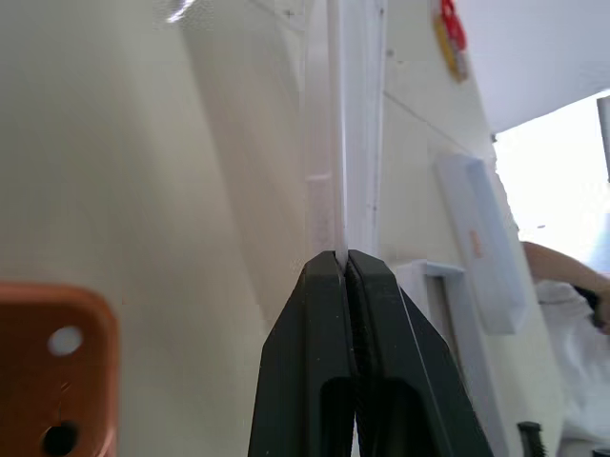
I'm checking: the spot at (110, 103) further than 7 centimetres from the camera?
Yep.
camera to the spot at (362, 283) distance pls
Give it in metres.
0.075 metres.
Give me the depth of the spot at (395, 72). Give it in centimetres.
35.4 centimetres.
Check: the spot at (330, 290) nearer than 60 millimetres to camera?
Nope.
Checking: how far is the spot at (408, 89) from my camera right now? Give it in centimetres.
37.3 centimetres.
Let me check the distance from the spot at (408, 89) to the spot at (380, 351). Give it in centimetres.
36.2 centimetres.
